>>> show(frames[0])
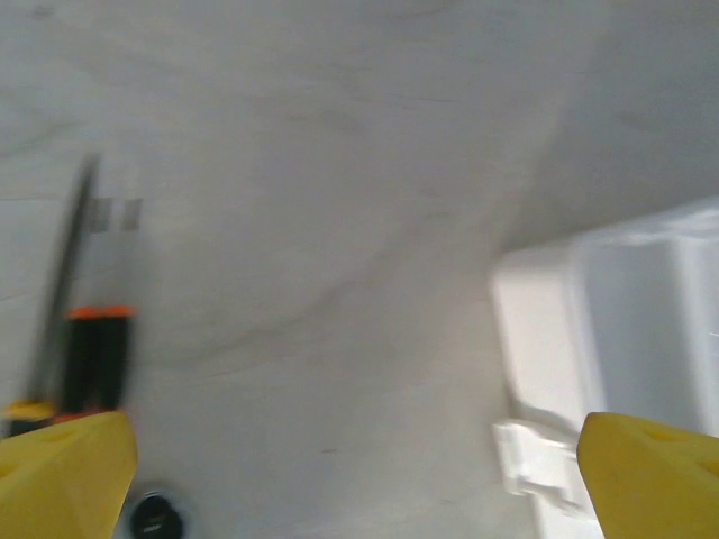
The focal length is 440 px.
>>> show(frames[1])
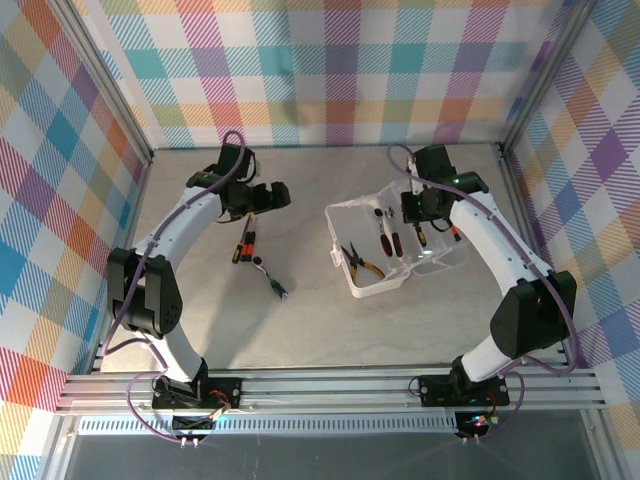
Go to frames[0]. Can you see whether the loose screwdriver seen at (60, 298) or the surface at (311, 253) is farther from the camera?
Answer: The surface at (311, 253).
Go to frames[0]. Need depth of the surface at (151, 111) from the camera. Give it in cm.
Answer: Somewhere near 21.3 centimetres.
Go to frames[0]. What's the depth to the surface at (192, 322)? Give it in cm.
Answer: Around 22.0 centimetres.
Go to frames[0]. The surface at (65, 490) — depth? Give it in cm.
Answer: Somewhere near 7.2 centimetres.
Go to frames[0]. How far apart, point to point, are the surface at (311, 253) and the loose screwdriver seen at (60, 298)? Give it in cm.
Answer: Close to 12.1 centimetres.
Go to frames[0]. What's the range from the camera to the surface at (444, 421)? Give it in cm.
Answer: It's about 27.2 centimetres away.
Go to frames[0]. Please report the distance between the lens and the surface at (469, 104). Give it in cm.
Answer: Somewhere near 27.9 centimetres.
